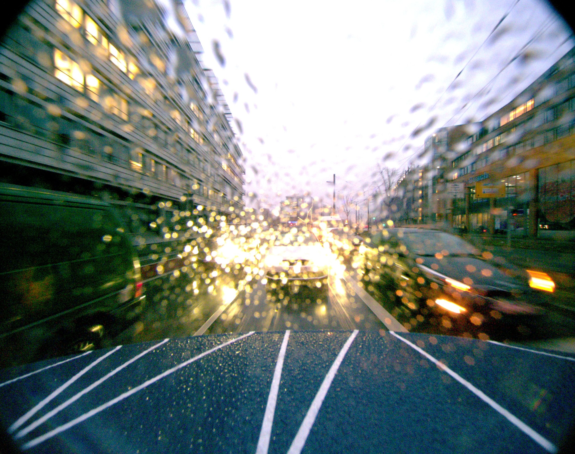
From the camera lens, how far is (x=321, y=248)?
6.67 metres

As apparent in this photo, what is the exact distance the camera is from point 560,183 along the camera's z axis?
28.7 metres

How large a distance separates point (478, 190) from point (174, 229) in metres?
38.8

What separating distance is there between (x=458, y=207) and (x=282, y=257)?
26760mm

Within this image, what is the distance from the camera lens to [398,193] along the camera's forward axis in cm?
1253

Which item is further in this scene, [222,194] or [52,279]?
[222,194]

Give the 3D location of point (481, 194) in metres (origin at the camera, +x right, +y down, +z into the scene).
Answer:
(25.81, -4.62, 27.04)

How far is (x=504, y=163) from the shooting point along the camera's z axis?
1451 inches

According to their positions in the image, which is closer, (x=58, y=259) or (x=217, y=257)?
(x=58, y=259)

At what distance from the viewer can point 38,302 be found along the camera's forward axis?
1.60m

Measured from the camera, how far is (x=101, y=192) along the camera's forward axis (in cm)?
1286

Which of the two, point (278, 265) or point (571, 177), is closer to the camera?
point (278, 265)

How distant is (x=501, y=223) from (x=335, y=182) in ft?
111

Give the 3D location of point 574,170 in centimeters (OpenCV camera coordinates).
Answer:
(4293, -887, 3033)

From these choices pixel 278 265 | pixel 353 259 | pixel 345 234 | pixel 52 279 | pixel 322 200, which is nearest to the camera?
pixel 52 279

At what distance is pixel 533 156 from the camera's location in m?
31.8

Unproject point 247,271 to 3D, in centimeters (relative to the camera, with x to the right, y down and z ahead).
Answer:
(-158, 163, 777)

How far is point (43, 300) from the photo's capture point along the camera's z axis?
1.63 m

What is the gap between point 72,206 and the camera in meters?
11.9

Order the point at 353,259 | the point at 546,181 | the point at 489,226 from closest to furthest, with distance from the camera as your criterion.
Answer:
the point at 353,259
the point at 546,181
the point at 489,226

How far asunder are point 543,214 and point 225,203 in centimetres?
5144

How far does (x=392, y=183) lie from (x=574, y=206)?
3543 centimetres

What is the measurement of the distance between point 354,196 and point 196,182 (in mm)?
19601
